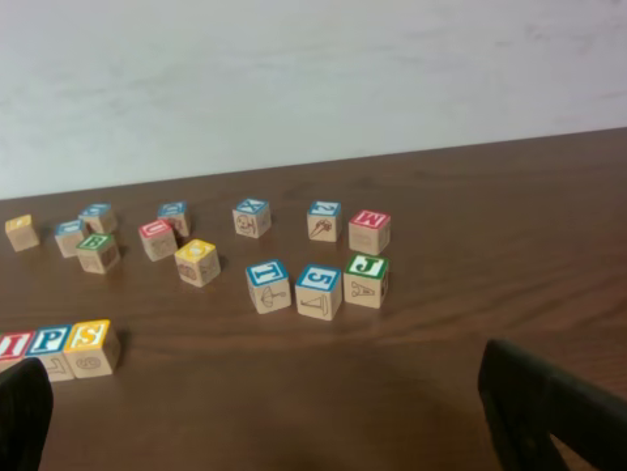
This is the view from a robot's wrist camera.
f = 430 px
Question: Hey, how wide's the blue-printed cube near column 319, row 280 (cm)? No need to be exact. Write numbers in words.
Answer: four centimetres

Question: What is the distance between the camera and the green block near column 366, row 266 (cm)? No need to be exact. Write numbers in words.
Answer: thirty-four centimetres

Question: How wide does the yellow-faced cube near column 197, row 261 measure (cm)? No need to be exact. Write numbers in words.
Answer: four centimetres

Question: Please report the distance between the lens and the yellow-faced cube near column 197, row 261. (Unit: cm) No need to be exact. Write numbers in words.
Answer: thirty-nine centimetres

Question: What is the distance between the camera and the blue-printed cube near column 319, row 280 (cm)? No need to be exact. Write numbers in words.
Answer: thirty-four centimetres

